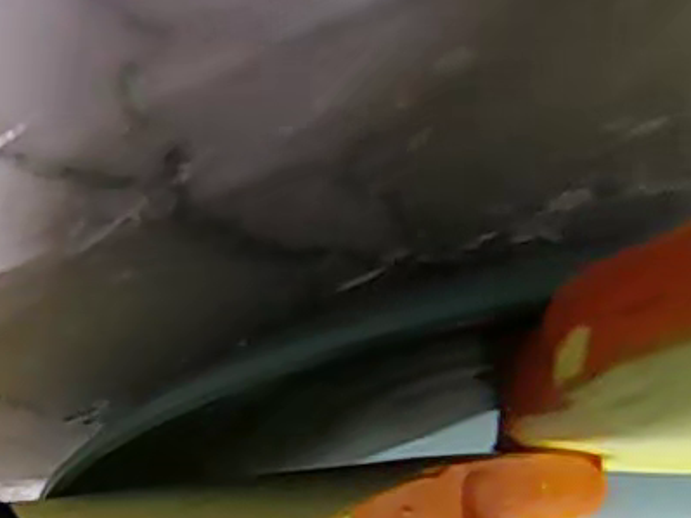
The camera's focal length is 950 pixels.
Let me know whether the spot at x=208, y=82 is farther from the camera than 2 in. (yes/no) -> yes
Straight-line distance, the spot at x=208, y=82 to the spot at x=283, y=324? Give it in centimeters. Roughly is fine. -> Around 6 cm.
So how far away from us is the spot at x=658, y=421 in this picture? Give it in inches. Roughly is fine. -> It's roughly 5 in from the lens.
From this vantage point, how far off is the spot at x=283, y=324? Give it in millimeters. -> Looks like 153 mm.
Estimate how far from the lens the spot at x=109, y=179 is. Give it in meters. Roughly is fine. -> About 0.11 m from the camera.
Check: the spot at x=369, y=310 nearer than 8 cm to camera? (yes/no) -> no
